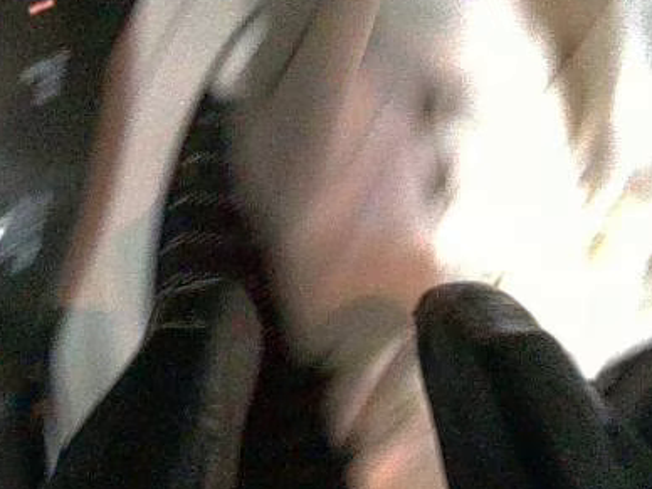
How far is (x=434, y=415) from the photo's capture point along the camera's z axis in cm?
9.8

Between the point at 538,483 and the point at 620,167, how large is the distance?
86mm

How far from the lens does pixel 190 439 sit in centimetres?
6.3

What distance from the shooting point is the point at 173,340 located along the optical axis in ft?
0.25

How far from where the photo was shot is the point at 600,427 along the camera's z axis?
68mm

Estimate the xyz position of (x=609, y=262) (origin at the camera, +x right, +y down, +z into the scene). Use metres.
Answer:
(0.055, 0.004, 0.137)

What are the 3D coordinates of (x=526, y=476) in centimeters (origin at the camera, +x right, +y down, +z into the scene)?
(1.8, 2.1, 6.5)

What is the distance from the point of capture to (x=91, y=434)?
2.53 inches

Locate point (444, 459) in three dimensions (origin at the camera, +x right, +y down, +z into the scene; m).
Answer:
(0.015, 0.028, 0.092)

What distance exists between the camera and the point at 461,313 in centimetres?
8.8

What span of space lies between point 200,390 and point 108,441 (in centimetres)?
1.0

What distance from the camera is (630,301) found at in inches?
5.42

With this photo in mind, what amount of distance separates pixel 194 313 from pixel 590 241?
0.09 m

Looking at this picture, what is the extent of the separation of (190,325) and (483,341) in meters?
0.03

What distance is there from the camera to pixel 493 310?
86 millimetres

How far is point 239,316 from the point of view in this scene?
86 millimetres
